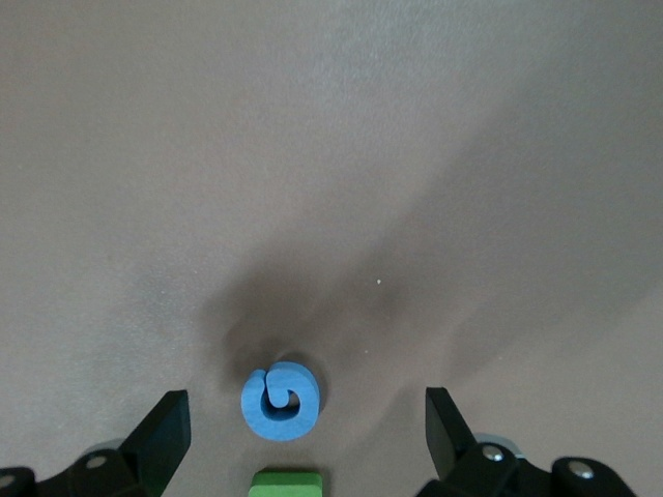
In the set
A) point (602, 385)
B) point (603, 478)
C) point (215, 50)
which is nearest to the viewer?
point (603, 478)

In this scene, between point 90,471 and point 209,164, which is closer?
point 90,471

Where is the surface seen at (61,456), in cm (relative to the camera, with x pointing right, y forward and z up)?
(-12.0, 17.5, -9.1)

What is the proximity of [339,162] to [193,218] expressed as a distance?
0.204ft

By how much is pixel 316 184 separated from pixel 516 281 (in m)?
0.090

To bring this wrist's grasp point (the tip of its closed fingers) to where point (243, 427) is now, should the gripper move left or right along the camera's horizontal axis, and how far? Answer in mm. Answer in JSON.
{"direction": "left", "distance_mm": 28}

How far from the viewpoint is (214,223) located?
15.9 cm

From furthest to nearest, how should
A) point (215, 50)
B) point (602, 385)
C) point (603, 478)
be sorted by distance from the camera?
point (602, 385), point (215, 50), point (603, 478)

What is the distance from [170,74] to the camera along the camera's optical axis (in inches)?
5.94

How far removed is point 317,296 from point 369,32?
103 millimetres

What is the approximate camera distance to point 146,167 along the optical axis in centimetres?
15.6

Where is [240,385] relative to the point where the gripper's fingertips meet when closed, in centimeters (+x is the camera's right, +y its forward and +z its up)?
(-2.9, 0.7, 0.2)

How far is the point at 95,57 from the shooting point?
0.150m

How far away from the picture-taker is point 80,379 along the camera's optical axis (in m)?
0.170

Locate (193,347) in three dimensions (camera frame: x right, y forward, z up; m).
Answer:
(-0.059, 0.168, -0.041)

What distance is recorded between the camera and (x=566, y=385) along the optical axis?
0.170 meters

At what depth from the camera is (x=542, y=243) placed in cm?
16.1

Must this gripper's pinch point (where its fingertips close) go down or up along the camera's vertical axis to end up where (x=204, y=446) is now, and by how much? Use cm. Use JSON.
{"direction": "down", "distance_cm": 2.7}

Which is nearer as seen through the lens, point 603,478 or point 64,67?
point 603,478

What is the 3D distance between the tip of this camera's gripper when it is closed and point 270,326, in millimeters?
32

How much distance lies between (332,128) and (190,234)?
0.070m

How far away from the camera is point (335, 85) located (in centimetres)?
15.1

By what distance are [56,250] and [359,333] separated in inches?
5.05

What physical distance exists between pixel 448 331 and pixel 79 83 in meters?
0.175

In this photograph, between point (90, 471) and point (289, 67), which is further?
point (289, 67)

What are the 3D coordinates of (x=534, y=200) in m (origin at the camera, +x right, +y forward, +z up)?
(0.079, 0.158, 0.020)

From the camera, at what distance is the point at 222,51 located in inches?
5.89
